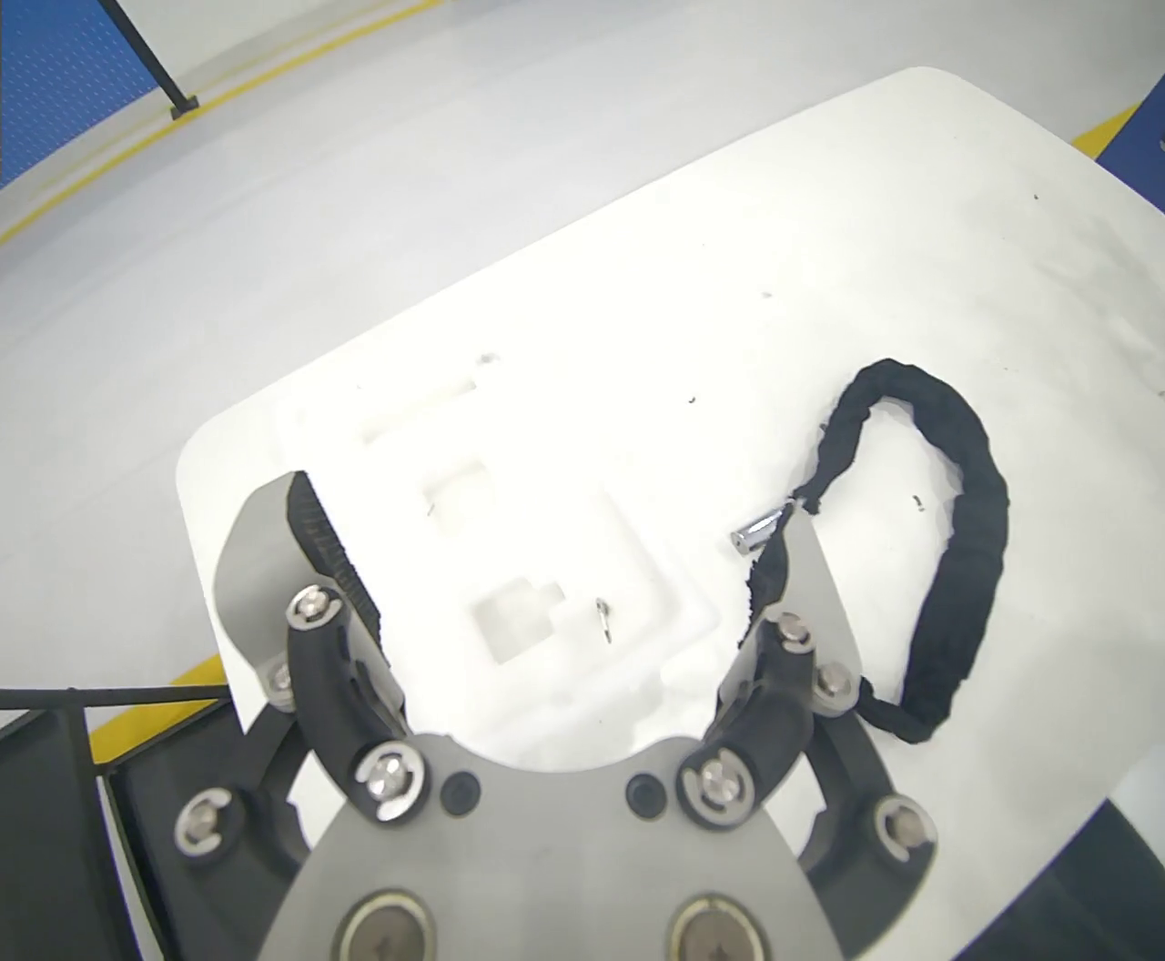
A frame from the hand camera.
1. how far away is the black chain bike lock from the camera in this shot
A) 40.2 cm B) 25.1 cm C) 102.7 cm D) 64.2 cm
B
